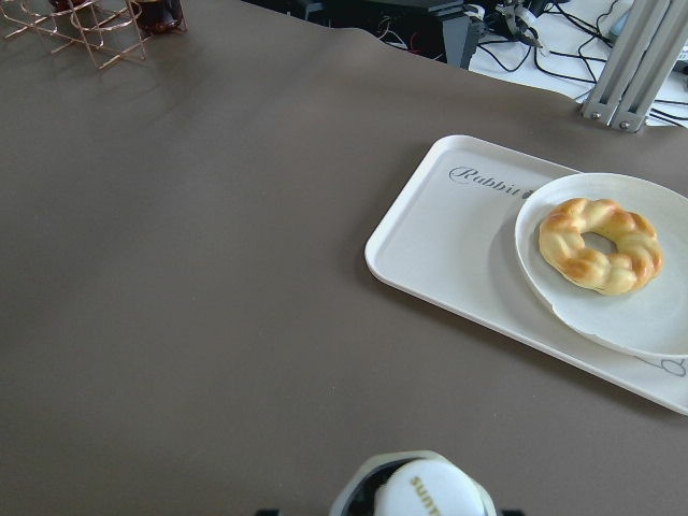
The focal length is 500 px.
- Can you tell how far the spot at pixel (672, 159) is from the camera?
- 21.5in
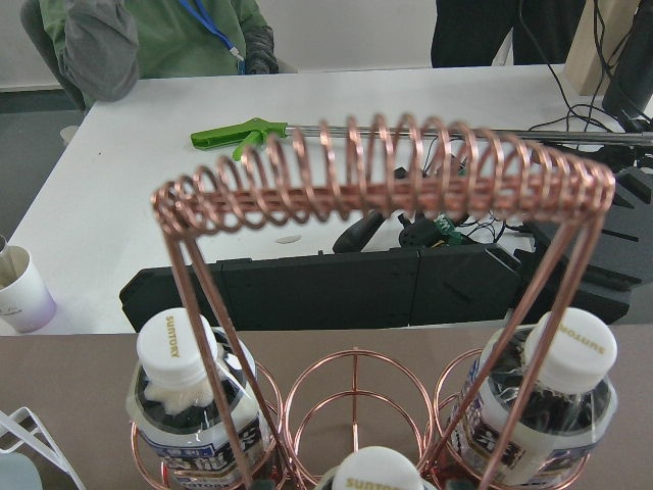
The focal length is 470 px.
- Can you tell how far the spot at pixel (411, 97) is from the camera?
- 35.8in
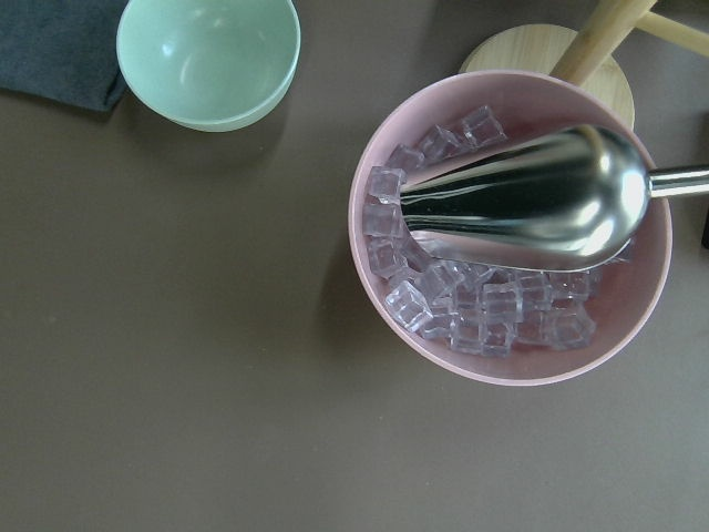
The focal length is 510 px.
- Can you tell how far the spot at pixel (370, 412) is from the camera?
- 15.2in
